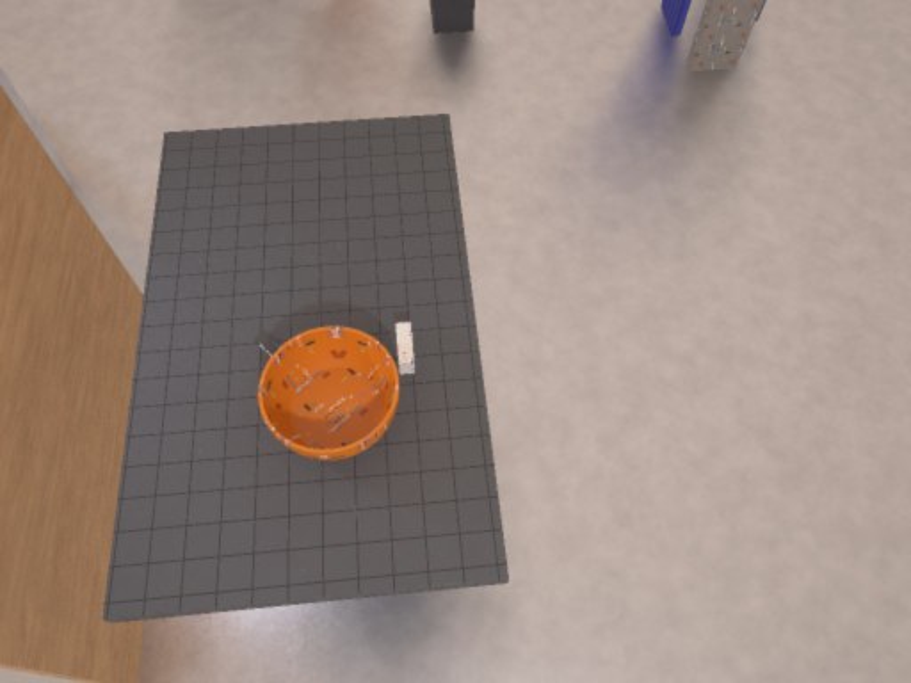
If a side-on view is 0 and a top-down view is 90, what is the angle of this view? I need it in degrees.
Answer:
61
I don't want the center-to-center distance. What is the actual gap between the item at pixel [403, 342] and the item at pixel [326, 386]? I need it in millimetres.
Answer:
17
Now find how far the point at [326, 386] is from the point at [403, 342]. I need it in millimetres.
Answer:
125
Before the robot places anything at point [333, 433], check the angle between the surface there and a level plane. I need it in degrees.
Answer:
0
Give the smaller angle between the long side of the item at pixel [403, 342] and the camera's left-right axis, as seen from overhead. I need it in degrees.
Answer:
84
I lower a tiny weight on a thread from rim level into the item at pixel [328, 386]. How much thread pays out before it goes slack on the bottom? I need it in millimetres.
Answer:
71
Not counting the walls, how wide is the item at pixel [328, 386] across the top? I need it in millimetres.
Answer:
174
